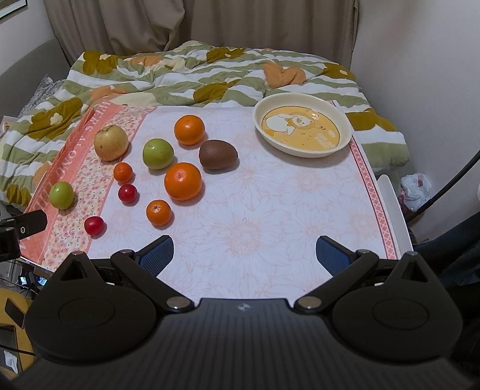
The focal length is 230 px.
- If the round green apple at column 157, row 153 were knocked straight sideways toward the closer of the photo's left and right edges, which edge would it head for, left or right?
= left
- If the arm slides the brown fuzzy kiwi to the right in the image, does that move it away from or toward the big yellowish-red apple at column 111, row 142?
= away from
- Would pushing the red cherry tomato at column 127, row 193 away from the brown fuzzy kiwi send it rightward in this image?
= no
